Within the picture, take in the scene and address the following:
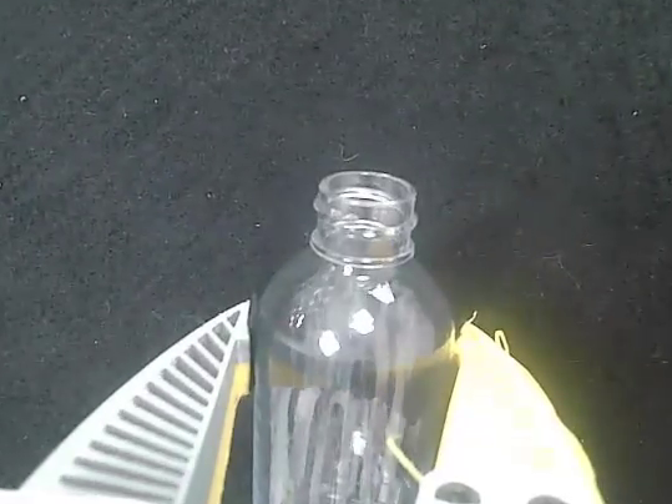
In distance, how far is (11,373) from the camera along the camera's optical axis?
0.617ft

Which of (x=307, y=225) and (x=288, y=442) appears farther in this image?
(x=307, y=225)

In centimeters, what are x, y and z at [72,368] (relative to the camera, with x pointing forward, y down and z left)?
(18.7, 3.9, 8.7)

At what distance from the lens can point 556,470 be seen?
8.5cm

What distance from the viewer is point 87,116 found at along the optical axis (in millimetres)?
182

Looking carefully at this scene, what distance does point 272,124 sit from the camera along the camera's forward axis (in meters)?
0.180

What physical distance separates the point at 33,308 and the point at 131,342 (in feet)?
0.115

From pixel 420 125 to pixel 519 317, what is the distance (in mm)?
68

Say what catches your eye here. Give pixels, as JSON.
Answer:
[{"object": "clear plastic bottle", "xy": [352, 373]}]

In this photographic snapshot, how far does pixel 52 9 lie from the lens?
0.181m

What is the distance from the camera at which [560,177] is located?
0.178 m

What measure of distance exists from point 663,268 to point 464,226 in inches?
2.42

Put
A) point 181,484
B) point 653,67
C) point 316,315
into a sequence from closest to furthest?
1. point 181,484
2. point 316,315
3. point 653,67

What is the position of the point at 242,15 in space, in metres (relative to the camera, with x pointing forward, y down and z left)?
(0.179, -0.075, 0.030)

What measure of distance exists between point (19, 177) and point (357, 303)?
134 millimetres

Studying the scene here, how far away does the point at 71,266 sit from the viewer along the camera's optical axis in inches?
7.29

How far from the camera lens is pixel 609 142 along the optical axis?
6.96 inches
